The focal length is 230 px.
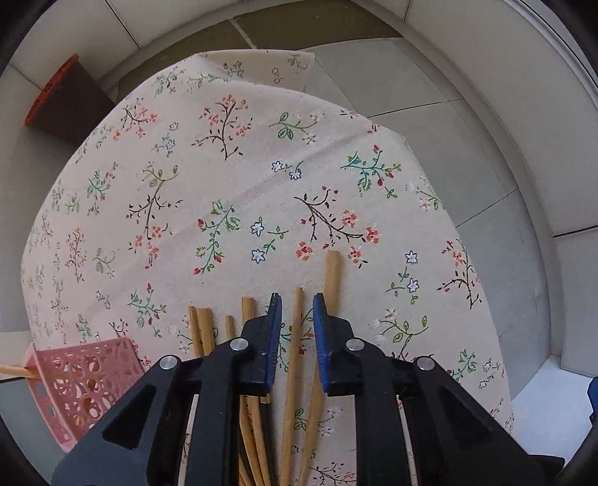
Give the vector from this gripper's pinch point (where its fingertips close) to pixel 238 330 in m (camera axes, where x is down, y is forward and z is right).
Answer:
(0.021, 0.010, -0.039)

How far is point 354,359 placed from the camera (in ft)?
0.240

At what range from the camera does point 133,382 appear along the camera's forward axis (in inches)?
4.68

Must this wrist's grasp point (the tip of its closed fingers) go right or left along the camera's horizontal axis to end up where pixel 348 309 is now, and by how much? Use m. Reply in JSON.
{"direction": "right", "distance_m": 0.031}

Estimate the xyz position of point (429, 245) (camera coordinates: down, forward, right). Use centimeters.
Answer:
(0.1, 14.0, 9.0)

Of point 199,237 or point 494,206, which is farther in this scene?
point 494,206

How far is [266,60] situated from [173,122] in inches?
6.11

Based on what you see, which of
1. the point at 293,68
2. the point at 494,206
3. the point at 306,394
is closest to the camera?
the point at 306,394

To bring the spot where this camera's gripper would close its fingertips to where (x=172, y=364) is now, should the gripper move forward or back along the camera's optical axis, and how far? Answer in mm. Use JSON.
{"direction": "back", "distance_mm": 67}

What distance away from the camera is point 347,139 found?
0.503 ft

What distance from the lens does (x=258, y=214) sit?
0.492 ft

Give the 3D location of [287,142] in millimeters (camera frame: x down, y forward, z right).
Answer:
(-73, 155, -9)

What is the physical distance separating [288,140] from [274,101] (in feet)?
0.118

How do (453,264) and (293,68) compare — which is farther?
(293,68)

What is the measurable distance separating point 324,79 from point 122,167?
49.8 centimetres

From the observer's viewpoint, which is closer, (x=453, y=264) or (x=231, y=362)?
(x=231, y=362)

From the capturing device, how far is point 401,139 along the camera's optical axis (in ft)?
0.530

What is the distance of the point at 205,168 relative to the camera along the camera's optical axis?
6.15 inches

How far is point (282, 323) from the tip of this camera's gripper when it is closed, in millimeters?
21

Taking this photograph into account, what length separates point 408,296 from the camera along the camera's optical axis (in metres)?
0.137

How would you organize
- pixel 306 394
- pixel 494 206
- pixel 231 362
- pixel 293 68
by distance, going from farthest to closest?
pixel 494 206 > pixel 293 68 > pixel 306 394 > pixel 231 362

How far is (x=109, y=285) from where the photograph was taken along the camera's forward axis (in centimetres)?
14.9

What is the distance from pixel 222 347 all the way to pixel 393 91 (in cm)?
61.4

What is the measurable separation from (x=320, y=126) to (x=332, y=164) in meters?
0.033

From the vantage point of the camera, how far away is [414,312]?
0.444 feet

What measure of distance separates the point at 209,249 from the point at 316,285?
0.075m

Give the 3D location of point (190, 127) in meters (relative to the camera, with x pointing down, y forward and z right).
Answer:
(-0.097, 0.158, -0.090)
